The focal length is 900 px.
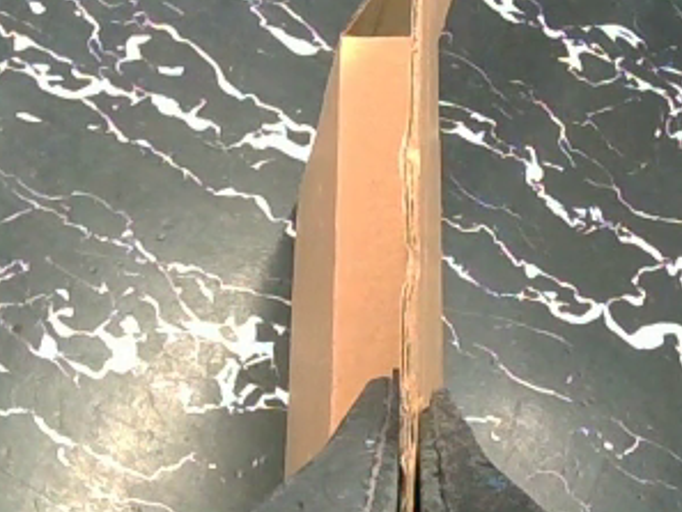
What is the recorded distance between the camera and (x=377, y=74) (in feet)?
1.001

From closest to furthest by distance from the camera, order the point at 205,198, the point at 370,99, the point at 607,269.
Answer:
the point at 370,99 < the point at 205,198 < the point at 607,269

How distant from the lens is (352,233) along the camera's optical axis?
0.287 m

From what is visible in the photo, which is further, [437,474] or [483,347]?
[483,347]

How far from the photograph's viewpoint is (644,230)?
47.0 cm

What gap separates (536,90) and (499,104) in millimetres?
25

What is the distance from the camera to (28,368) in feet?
1.238

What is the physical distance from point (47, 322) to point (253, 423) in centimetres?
9.6

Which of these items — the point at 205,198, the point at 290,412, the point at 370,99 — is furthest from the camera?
the point at 205,198

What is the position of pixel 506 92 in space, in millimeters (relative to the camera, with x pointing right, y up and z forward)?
(90, 88, 484)

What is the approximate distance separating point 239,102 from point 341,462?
0.357 meters

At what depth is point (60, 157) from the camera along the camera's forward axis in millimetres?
415

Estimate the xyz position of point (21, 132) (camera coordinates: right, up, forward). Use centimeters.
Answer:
(-14.1, 5.5, 41.6)

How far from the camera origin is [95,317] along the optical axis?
15.38 inches

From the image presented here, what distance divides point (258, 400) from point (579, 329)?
16.3 centimetres

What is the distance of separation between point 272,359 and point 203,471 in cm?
5.7

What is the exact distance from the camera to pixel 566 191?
1.536ft

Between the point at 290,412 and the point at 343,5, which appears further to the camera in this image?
the point at 343,5

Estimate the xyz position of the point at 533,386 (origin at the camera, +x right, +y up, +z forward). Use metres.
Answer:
(0.092, -0.063, 0.422)

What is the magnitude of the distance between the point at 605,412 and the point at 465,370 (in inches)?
2.89

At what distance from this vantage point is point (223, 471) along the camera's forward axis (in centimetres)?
37.8

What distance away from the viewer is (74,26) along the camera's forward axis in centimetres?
44.2
